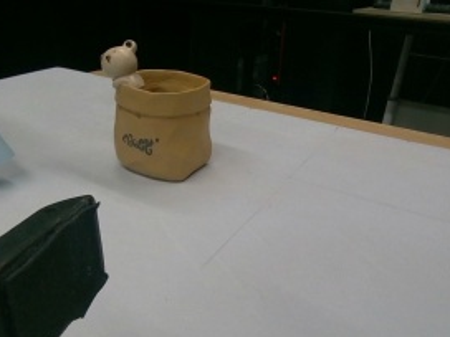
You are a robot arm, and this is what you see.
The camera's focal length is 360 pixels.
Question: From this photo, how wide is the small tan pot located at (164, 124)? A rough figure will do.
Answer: 8cm

